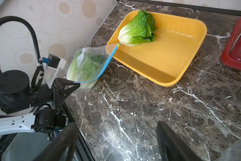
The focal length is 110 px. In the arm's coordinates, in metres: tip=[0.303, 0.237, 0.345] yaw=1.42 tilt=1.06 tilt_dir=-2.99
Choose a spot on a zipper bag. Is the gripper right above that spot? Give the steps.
Zipper bag: at (86, 65)
Going straight down, the gripper lands at: (165, 132)
Error right in the image ≈ -0.280 m
Error up in the image ≈ 0.245 m
Image right, in the arm's axes = (cos(yaw), sin(yaw)) = (cos(1.42), sin(1.42)) = (0.150, 0.989)
Image up, in the arm's axes = (-sin(yaw), cos(yaw)) = (-0.989, 0.150)
Move = error right × image right + error up × image up = -0.280 × (0.150, 0.989) + 0.245 × (-0.989, 0.150) = (-0.284, -0.240) m
New position = tip + move = (0.303, 0.237) + (-0.284, -0.240) = (0.019, -0.003) m
Length of the move = √((-0.284)² + (-0.240)²) = 0.372 m
Lined up (within 0.02 m)? 0.372 ≥ 0.02, so no
